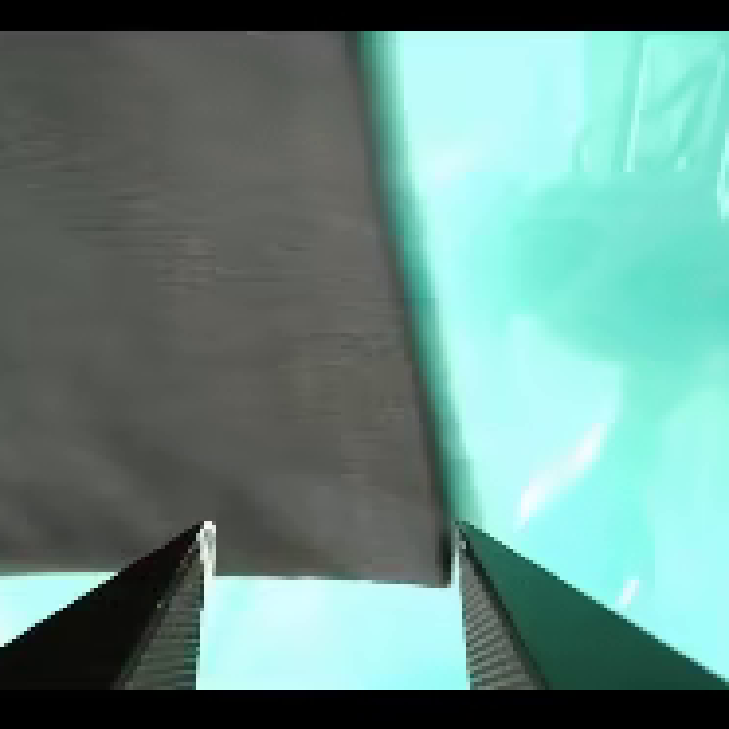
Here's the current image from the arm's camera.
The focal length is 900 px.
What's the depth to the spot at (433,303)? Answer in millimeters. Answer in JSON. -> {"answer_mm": 213}
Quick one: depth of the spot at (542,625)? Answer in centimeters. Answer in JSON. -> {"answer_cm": 13}
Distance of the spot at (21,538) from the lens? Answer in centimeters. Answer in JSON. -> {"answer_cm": 27}
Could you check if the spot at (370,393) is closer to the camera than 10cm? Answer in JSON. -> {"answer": false}
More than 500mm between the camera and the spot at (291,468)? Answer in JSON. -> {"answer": false}
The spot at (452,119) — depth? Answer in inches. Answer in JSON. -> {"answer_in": 8}
